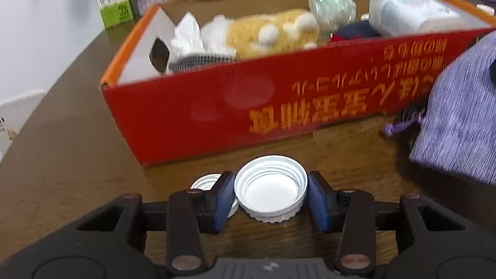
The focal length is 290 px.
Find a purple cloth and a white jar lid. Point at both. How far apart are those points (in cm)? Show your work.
Purple cloth: pixel (483, 133), depth ≈ 12.9 cm
White jar lid: pixel (271, 185), depth ≈ 15.6 cm
Gap in the image plane ≈ 12.2 cm
Depth gap = 15.6 − 12.9 = 2.7 cm
Distance = √(gap in the image plane² + depth gap²) = √(12.2² + 2.7²) = 12.5 cm
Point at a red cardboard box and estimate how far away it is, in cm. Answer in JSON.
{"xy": [251, 101], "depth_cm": 17.9}
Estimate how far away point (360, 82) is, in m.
0.188
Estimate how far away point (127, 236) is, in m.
0.067
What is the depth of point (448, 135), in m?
0.147
